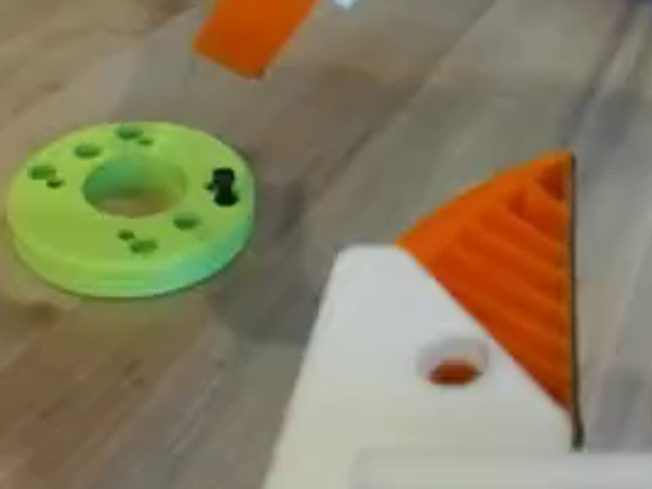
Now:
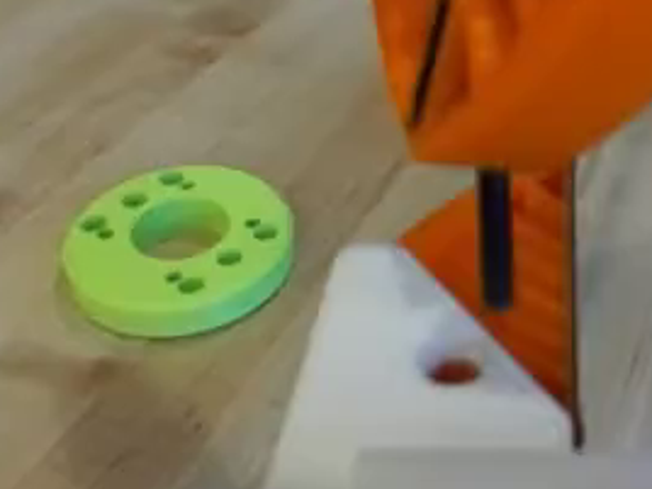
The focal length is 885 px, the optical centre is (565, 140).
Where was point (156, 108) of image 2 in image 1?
[117, 53]
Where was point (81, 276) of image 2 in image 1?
[24, 224]
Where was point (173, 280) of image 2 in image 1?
[126, 239]
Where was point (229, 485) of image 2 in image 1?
[167, 447]
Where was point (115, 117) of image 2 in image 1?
[72, 58]
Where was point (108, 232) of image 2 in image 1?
[58, 181]
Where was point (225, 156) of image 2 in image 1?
[185, 111]
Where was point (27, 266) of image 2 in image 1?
out of view
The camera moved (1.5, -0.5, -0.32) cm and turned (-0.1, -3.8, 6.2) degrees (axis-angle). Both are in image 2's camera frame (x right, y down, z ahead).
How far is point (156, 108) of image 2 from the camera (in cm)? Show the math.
Same point in image 1: (117, 53)
Lens distortion: small
Without the rotation = (117, 53) rotated by (0.1, 3.8, -6.2) degrees = (182, 98)
Parallax in x = 182 - 156 = 26 px
Pixels from centre = 182 - 565 = -383 px
Depth = (focal length × move right - pixels from centre × move ahead) / parallax = (885 × 1.5 - (-383) × (-0.32)) / 26 = (1327.5 - 122.56) / 26 = 1204.94 / 26 = 46.3 cm
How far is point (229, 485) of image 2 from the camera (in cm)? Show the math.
Same point in image 1: (167, 447)
Lens distortion: small
Without the rotation = (167, 447) rotated by (0.1, 3.8, -6.2) degrees = (270, 474)
Parallax in x = 270 - 229 = 41 px
Pixels from centre = 270 - 565 = -295 px
Depth = (focal length × move right - pixels from centre × move ahead) / parallax = (885 × 1.5 - (-295) × (-0.32)) / 41 = (1327.5 - 94.4) / 41 = 1233.1 / 41 = 30.1 cm
